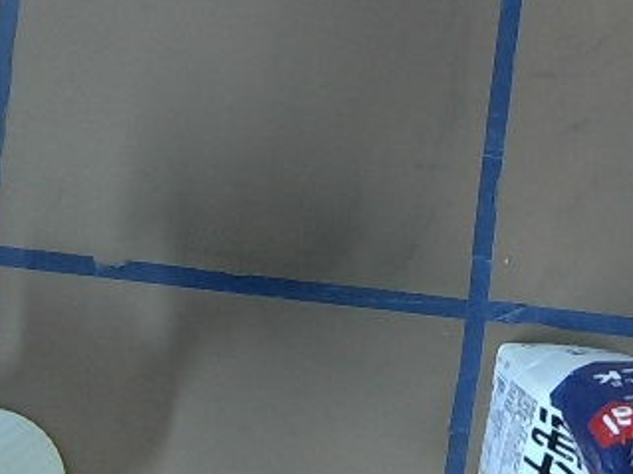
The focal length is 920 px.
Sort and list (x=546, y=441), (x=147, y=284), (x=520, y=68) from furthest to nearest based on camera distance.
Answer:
1. (x=147, y=284)
2. (x=520, y=68)
3. (x=546, y=441)

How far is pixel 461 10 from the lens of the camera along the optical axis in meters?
0.441

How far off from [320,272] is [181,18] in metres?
0.141

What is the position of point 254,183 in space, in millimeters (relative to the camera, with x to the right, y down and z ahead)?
(-30, -27, 459)

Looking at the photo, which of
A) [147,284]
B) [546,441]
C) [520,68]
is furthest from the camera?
[147,284]

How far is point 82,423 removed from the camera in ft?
1.569

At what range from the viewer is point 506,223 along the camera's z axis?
0.447 meters

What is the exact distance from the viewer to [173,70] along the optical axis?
1.505 ft

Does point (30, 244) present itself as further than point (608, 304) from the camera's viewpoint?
Yes

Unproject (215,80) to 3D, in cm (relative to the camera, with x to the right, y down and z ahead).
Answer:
(-4.9, -7.7, 45.7)

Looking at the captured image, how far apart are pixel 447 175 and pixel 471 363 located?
95 millimetres

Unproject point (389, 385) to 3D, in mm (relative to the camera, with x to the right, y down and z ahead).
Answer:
(37, 74, 460)

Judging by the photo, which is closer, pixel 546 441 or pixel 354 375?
pixel 546 441

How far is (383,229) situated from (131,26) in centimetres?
15.7

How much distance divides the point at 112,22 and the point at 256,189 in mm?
107

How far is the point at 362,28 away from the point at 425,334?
15.4cm

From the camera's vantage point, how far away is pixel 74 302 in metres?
0.474

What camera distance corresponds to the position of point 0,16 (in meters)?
0.466

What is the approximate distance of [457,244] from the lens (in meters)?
0.450

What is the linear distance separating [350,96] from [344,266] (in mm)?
84

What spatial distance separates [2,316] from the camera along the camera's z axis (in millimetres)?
478

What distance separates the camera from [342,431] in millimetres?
464
